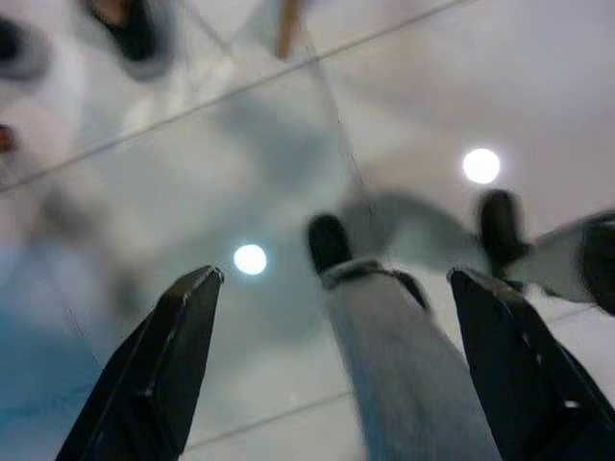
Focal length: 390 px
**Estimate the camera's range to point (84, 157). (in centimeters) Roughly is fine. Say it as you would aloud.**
sixty-five centimetres

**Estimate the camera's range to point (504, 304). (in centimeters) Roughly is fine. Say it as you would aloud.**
eight centimetres

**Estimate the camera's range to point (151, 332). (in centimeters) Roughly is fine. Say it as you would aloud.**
eight centimetres

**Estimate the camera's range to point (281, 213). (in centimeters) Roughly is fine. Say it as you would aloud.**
sixty-seven centimetres

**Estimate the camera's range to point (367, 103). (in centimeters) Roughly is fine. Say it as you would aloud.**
sixty-four centimetres

